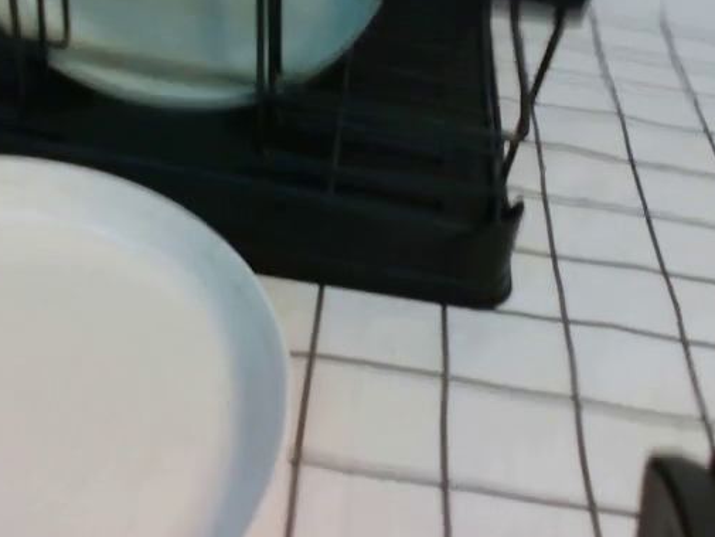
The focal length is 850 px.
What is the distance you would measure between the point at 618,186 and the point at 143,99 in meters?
0.220

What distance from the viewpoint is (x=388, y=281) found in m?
0.322

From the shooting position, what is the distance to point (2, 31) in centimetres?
34.9

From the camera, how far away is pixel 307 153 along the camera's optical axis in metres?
0.354

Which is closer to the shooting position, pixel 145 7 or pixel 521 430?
pixel 521 430

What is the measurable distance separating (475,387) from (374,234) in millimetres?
69

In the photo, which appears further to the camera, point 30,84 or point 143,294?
point 30,84

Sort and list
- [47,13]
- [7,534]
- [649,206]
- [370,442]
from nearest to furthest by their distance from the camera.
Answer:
[7,534] → [370,442] → [47,13] → [649,206]

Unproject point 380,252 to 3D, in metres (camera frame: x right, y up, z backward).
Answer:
(0.009, 0.006, -0.321)

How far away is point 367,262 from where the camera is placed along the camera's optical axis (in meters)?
0.320

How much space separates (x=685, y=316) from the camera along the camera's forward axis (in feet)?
1.145

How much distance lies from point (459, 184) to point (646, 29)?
25.1 centimetres

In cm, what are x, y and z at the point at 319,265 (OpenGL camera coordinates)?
(-1.4, 0.1, -31.9)

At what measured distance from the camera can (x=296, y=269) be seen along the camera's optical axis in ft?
1.051

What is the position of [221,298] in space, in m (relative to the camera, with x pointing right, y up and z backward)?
(-0.046, -0.010, -0.290)

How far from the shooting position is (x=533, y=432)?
291 millimetres

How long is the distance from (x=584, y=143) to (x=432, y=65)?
0.279 ft

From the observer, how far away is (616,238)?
0.378m

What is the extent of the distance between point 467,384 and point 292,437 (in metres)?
0.067

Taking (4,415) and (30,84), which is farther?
(30,84)

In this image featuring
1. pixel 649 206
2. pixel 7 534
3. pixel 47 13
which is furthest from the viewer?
pixel 649 206

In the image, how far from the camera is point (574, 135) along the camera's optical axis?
0.433 m

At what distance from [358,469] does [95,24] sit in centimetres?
21.2
